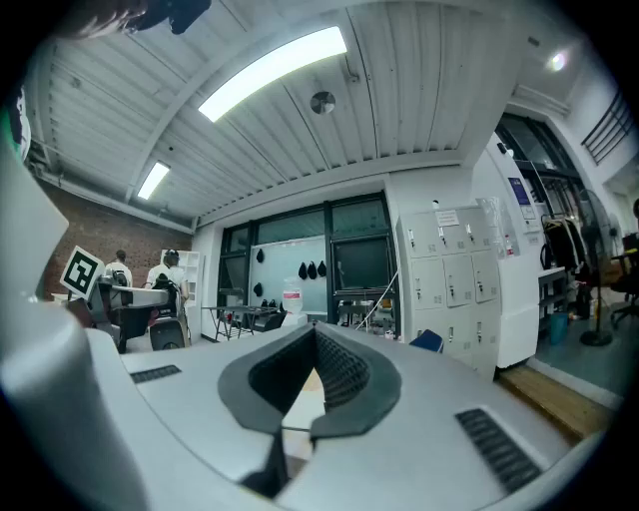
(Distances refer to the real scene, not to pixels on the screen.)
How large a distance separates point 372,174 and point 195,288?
13.357ft

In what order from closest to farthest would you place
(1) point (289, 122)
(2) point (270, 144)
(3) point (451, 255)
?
(3) point (451, 255), (1) point (289, 122), (2) point (270, 144)

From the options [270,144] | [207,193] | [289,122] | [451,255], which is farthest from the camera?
[207,193]

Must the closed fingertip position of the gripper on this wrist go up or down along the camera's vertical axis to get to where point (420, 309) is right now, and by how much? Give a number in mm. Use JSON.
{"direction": "down", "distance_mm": 451}

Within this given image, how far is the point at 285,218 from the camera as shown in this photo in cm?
291.3

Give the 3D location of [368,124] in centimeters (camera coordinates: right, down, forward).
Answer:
(59.0, -147.0, 139.4)

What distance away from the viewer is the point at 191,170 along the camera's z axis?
1826 mm

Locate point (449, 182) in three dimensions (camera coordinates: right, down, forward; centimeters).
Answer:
(176.5, -92.5, 153.5)

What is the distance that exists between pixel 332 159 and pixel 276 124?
915 millimetres

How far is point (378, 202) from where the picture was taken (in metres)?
2.30

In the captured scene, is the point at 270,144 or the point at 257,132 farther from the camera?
the point at 270,144

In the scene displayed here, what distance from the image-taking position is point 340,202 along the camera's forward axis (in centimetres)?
244.8

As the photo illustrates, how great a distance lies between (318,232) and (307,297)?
3.676 ft

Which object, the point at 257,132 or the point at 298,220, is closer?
the point at 257,132

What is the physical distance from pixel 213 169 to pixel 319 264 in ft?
7.53

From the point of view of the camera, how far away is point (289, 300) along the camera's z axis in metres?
1.81

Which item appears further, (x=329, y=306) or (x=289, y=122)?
(x=329, y=306)

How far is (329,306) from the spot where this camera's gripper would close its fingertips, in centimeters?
210.4

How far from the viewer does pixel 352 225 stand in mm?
2409

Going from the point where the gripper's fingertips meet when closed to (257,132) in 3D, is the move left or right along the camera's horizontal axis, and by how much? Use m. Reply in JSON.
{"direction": "left", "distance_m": 0.719}

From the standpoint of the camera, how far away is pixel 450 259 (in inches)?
42.15

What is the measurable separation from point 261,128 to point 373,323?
312.2 cm

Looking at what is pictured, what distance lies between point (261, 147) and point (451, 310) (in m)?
2.75

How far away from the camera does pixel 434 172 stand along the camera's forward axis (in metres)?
1.64

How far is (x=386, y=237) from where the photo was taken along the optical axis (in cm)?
201.9

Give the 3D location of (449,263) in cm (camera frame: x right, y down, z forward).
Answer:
(114.9, 11.2, 106.9)

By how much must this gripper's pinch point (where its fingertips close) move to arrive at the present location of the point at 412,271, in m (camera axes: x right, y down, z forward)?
(0.839, 0.130, 1.085)
